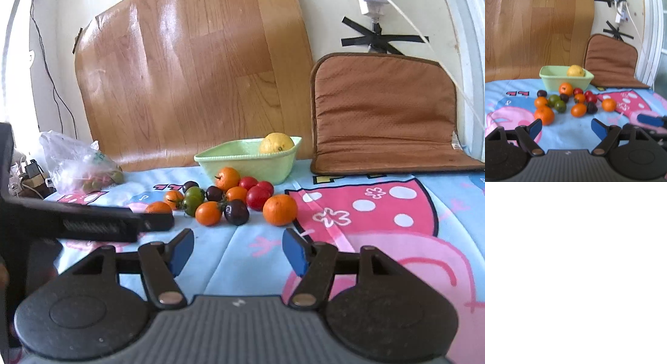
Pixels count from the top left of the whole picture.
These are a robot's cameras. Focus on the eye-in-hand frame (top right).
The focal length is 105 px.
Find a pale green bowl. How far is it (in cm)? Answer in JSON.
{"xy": [551, 80], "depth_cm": 29.1}
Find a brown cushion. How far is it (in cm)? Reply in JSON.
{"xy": [610, 63], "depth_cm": 49.8}
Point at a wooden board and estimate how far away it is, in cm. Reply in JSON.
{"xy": [523, 39], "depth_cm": 36.0}
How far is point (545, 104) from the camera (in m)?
0.224
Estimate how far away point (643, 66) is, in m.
0.541
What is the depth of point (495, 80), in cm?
38.0
